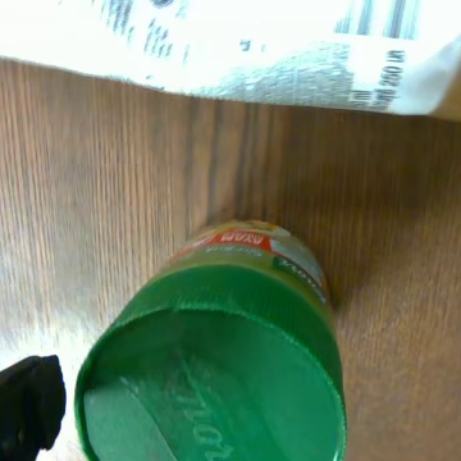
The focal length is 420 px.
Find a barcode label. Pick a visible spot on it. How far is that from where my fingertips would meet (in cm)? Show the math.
Where the fingertips would meet: pixel (256, 382), depth ≈ 9.5 cm
Barcode label: pixel (382, 18), depth ≈ 10.7 cm
Ahead = object depth - fingertip depth = 10.7 - 9.5 = 1.2 cm
Right of the fingertips ≈ 3.2 cm
Down from the fingertips ≈ -9.0 cm
Straight-line distance = sqrt(ahead^2 + right^2 + down^2) = sqrt(1.2^2 + 3.2^2 + (-9.0)^2) = 9.6 cm
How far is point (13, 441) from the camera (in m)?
0.082
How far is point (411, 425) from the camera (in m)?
0.186
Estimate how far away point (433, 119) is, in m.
0.154
